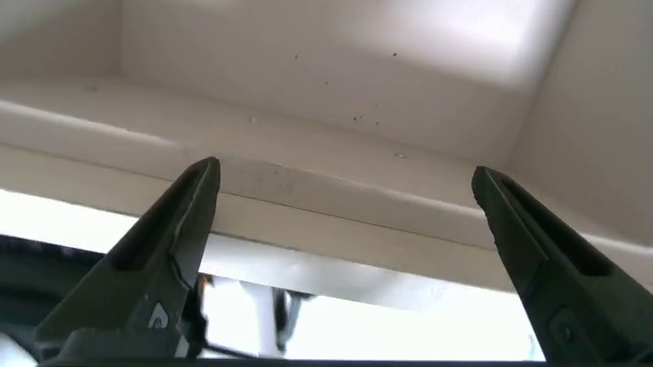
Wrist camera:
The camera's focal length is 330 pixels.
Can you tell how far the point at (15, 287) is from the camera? Around 47.0 centimeters.
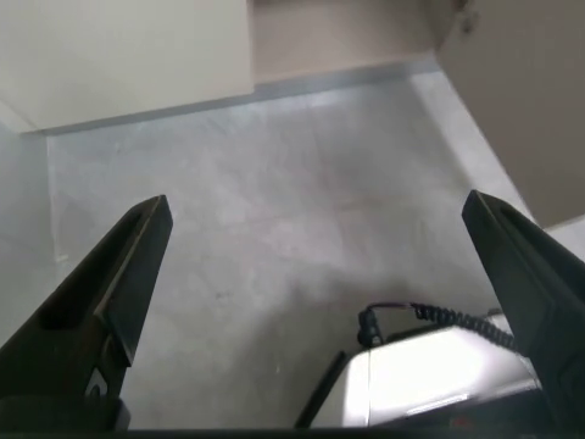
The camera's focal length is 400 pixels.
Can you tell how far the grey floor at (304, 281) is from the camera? Around 74.9 centimeters.
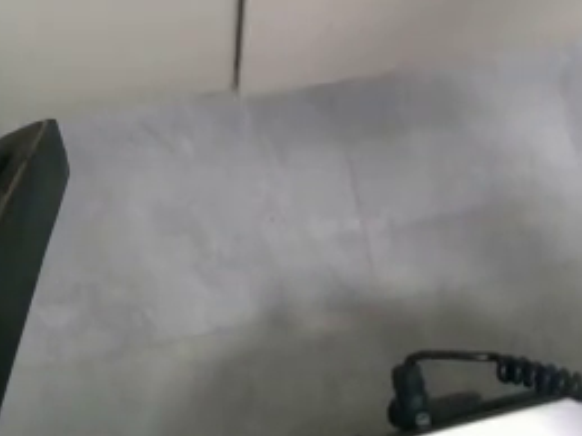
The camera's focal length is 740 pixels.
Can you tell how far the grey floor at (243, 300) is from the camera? Around 74.3 centimeters.
